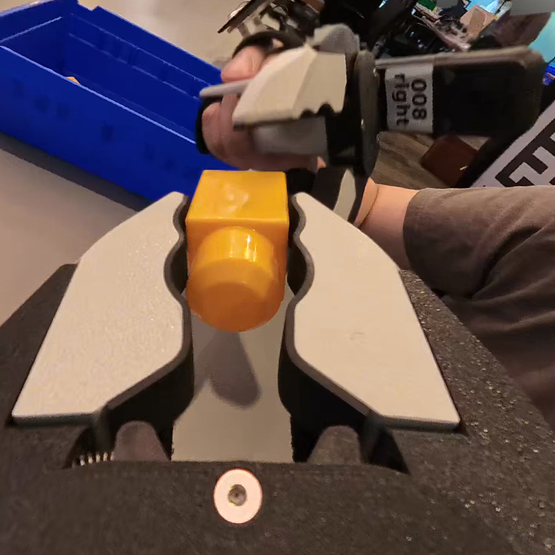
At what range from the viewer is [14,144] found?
375 mm

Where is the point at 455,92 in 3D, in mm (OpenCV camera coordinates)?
(97, -104, 214)

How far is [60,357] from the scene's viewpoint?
0.230 feet

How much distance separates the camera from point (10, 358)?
0.226 feet

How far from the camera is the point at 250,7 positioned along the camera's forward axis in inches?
25.67

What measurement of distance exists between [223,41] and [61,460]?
1.130m

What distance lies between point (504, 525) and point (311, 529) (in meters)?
0.026

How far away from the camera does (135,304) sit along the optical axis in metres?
0.082

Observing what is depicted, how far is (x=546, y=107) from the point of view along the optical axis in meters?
0.713

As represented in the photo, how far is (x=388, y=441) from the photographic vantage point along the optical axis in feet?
0.223

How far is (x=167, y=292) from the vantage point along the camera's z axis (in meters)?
0.086

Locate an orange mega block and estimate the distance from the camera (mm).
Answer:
[238,240], 107 mm

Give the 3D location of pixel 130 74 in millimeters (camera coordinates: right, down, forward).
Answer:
(-210, -289, 499)

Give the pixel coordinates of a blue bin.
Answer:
(89,83)
